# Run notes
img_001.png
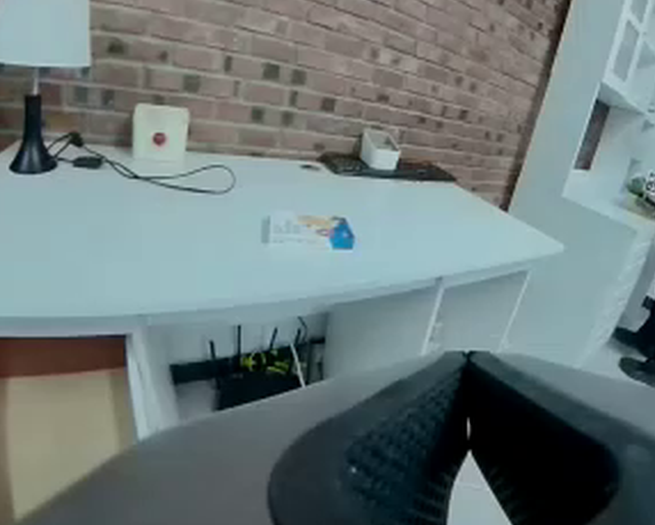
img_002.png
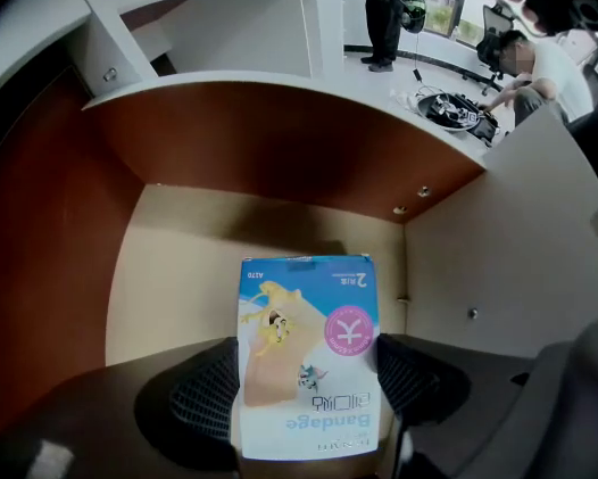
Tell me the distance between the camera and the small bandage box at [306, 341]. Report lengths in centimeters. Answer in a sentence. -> Its depth is about 7.7 cm.
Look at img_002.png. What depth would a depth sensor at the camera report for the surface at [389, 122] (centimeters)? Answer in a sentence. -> It's roughly 7.5 cm from the lens.
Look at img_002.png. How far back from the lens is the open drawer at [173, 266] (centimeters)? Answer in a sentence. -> Its depth is about 13.8 cm.
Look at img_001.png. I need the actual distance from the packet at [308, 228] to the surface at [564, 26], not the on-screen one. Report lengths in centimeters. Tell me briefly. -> Around 152.0 cm.
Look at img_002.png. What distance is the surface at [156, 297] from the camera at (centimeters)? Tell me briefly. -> Approximately 12.8 cm.
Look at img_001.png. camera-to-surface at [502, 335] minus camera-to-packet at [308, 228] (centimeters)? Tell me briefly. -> Around 32.1 cm, I think.
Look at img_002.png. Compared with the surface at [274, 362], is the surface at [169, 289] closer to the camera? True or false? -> False
